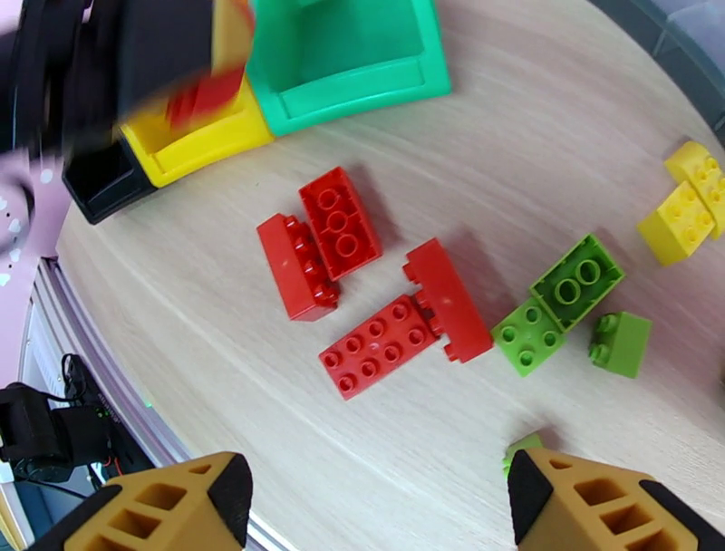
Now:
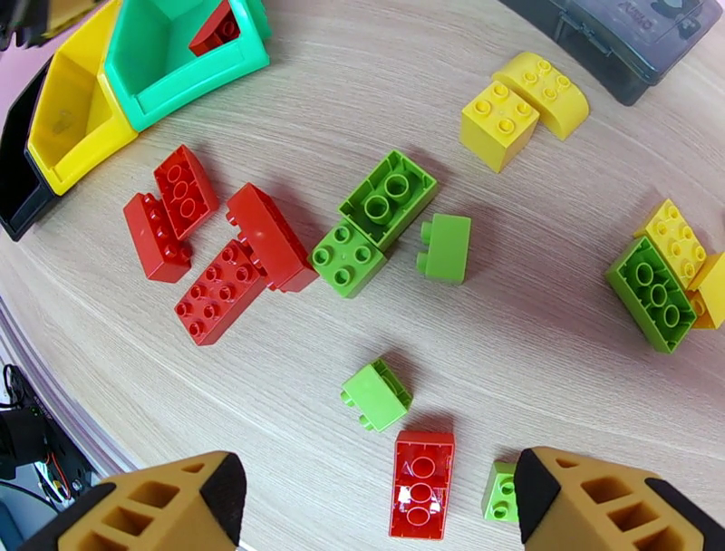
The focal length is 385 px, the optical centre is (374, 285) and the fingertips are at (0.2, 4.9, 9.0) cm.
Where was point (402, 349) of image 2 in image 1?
[557, 426]
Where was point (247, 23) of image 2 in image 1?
[435, 42]
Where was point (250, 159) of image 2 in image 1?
[419, 199]
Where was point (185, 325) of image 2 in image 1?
[332, 377]
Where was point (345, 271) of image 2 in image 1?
[530, 353]
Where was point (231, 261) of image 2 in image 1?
[403, 320]
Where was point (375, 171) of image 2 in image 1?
[570, 253]
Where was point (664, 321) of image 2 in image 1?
out of view
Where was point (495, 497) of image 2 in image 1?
out of view
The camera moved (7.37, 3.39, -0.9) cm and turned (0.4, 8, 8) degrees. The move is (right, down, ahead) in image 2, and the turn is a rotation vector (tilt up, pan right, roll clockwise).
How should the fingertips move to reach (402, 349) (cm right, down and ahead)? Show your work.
Match in image 1: (557, 426)
Lens distortion: too large to triangulate
Estimated depth ≈ 21.5 cm
Right of the camera = (x − centre x) × depth / focal length = (402 − 374) × 21.5 / 385 = 1.6 cm
Down from the camera = (y − centre y) × depth / focal length = (349 − 285) × 21.5 / 385 = 3.6 cm
From the fingertips = (right, down, depth) − fingertips = (1.6, 3.6, 21.5) − (0.2, 4.9, 9.0) = (1.4, -1.3, 12.5) cm
Would the fingertips close on that exact spot? no
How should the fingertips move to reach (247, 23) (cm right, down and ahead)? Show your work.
Match in image 1: (435, 42)
Lens distortion: too large to triangulate
Estimated depth ≈ 19.4 cm
Right of the camera ≈ -8.4 cm
Down from the camera ≈ -17.4 cm
From the fingertips = (right, down, depth) − fingertips = (-8.4, -17.4, 19.4) − (0.2, 4.9, 9.0) = (-8.6, -22.3, 10.4) cm
Would the fingertips close on that exact spot? no
